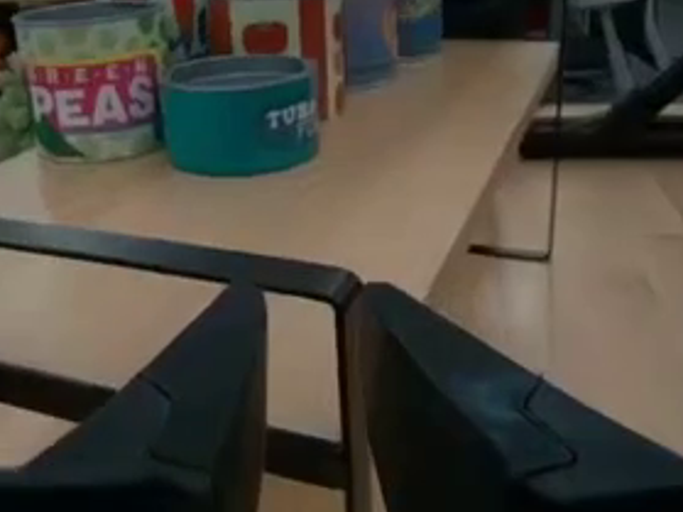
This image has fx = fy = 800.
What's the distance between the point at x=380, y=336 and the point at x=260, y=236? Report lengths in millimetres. approx. 147 millimetres
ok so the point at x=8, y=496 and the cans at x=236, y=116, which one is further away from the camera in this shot the cans at x=236, y=116
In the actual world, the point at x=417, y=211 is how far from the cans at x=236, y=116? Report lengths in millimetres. approx. 78 millimetres
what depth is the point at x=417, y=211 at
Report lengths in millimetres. approx. 256 millimetres
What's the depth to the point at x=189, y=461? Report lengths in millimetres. approx. 60 millimetres
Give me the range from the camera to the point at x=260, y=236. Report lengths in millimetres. approx. 240 millimetres
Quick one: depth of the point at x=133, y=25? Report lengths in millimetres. approx. 300 millimetres
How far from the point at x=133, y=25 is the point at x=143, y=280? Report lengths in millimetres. approx. 132 millimetres
